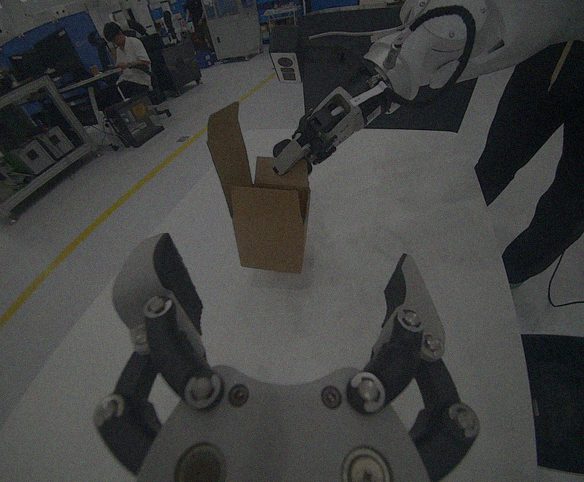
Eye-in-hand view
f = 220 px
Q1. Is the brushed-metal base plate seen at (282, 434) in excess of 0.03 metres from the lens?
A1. yes

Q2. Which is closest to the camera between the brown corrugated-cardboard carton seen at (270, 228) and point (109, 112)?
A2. the brown corrugated-cardboard carton seen at (270, 228)

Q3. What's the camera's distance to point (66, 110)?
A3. roughly 2.01 metres

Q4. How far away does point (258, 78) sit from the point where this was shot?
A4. roughly 3.47 metres

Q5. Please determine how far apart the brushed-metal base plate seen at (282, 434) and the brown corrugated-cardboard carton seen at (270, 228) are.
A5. roughly 0.20 metres

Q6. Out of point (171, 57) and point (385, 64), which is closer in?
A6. point (385, 64)

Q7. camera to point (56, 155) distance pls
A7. roughly 2.02 metres

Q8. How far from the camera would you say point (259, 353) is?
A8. roughly 0.27 metres

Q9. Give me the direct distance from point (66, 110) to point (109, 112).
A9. roughly 0.42 metres

